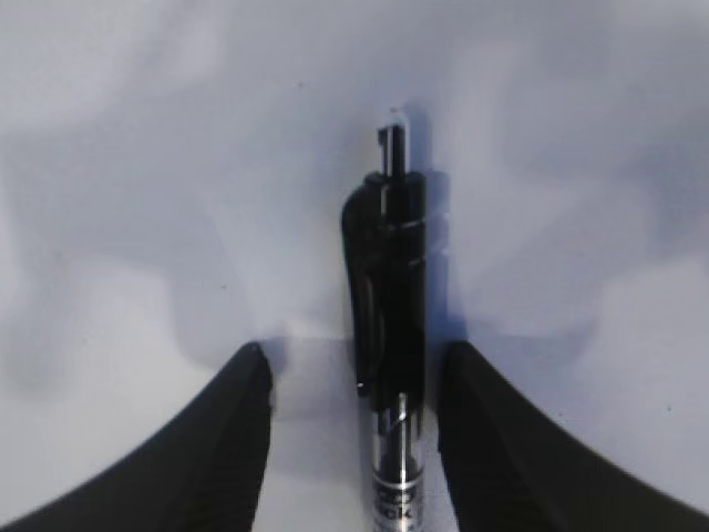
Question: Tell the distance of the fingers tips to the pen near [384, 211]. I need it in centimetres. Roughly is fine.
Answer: 4 centimetres

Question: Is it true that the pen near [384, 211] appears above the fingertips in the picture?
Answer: yes

